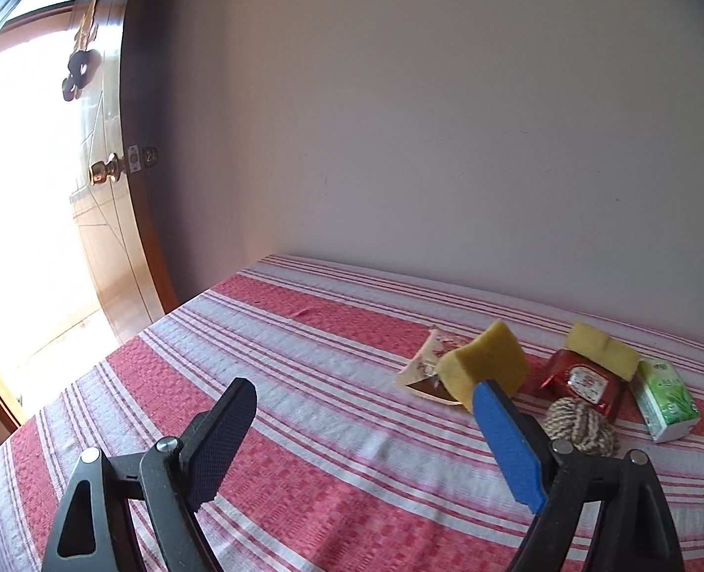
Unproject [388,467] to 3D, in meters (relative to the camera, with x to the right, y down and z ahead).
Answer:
(0.021, 0.107, 0.155)

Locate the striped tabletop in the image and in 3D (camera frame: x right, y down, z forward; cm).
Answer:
(271, 353), at (-7.1, 5.9, 25.8)

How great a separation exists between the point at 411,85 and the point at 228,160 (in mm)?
340

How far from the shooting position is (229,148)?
0.461 metres

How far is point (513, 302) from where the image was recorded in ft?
1.043

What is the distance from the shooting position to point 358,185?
38.0 centimetres

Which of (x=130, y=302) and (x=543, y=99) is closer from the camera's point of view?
(x=543, y=99)

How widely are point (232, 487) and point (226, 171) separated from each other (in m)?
0.500

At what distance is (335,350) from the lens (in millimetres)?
258

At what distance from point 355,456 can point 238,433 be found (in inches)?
4.01

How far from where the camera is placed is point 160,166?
575mm

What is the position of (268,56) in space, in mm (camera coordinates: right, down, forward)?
(-127, -346, 347)

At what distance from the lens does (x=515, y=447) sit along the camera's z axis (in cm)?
6.9

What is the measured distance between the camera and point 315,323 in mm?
298

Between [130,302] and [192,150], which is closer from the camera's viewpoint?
[192,150]

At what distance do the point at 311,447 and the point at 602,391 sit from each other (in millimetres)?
205

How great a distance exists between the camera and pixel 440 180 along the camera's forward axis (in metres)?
0.324

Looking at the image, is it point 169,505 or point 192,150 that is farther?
point 192,150
